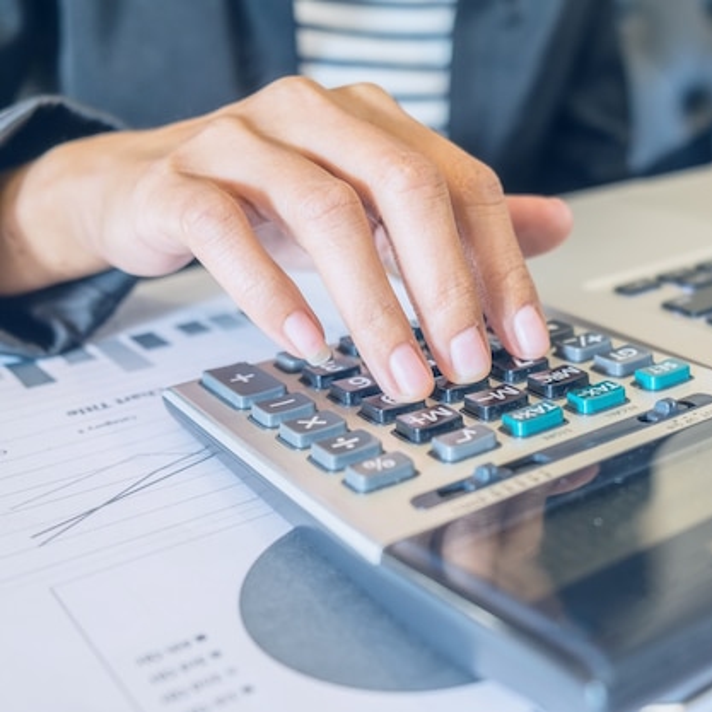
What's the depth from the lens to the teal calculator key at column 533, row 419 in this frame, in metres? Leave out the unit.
0.411
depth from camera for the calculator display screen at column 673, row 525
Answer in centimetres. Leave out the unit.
36.3
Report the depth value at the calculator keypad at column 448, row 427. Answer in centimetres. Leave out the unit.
41.0
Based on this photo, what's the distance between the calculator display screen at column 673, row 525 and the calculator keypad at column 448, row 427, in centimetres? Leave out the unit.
7.2
